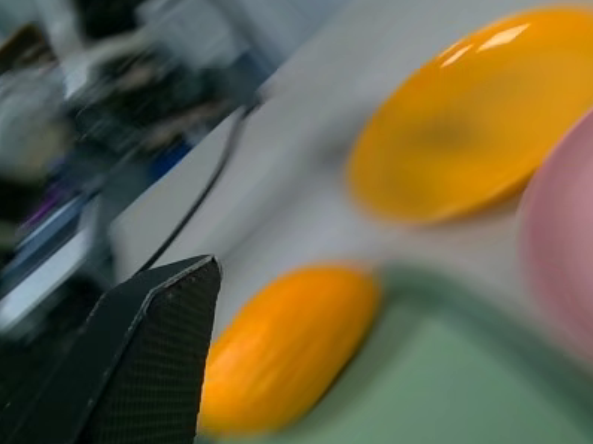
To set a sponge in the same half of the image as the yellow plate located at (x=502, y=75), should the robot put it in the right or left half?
right
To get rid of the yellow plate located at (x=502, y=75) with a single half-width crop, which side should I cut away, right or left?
right
